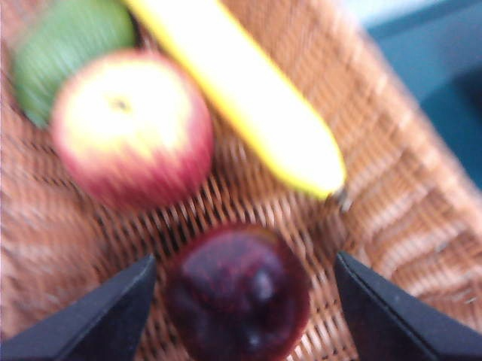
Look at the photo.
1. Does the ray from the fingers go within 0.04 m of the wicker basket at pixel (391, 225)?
No
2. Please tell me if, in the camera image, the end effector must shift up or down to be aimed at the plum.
Down
